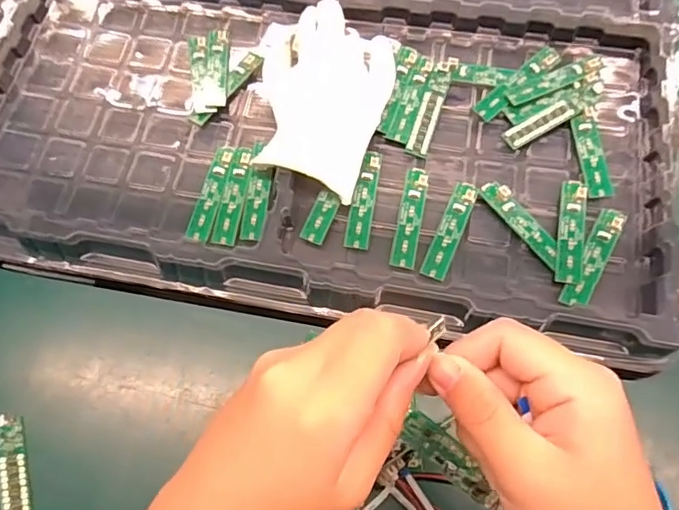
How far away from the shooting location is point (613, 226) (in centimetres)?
39.2

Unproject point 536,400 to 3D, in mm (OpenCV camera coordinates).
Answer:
(72, 54, 196)

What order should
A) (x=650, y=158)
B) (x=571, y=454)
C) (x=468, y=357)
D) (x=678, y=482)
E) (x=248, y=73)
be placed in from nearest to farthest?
(x=571, y=454)
(x=468, y=357)
(x=678, y=482)
(x=650, y=158)
(x=248, y=73)

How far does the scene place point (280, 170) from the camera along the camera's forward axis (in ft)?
1.283

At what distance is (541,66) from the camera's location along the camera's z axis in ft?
1.474

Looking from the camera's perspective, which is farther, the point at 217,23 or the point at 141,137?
the point at 217,23

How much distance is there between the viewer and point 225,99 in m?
0.446

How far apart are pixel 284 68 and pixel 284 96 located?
0.028 metres

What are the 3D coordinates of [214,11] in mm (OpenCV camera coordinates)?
(-115, -222, 497)

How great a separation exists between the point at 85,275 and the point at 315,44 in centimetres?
26.0

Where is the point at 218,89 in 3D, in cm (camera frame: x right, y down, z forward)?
(-10.2, -13.7, 44.8)

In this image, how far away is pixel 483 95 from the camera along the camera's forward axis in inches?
17.77

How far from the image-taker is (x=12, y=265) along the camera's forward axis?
15.94 inches

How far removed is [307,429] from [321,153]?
274 mm

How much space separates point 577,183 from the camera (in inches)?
15.97

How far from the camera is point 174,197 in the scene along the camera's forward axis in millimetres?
415

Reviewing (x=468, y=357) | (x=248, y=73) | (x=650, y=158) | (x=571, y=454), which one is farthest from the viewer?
(x=248, y=73)

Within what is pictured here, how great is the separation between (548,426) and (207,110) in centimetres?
35.9

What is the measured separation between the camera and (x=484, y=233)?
0.401 m

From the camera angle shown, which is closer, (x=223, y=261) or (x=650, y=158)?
(x=223, y=261)

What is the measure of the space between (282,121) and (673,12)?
32.3 centimetres

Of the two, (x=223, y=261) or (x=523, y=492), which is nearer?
(x=523, y=492)

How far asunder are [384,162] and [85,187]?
239mm
